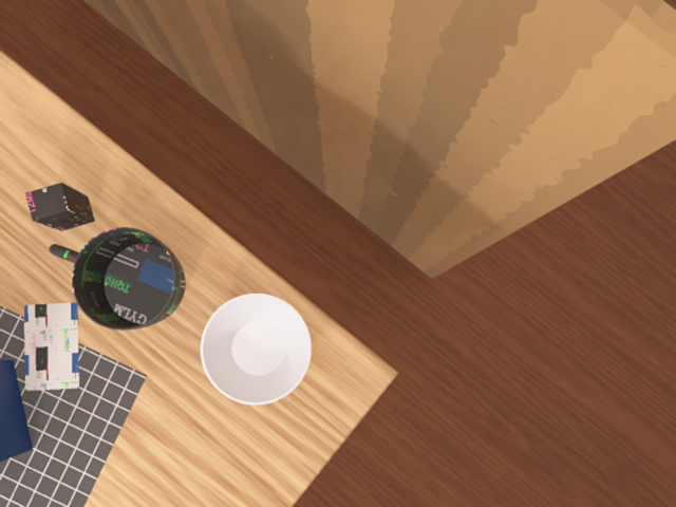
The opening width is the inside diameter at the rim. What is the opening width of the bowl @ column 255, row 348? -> 10.3 cm.
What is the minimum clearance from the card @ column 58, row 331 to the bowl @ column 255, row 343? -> 13.3 cm.
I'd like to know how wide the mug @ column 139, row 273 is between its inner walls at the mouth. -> 9.2 cm.
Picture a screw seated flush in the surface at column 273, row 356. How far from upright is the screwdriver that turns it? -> 0°.
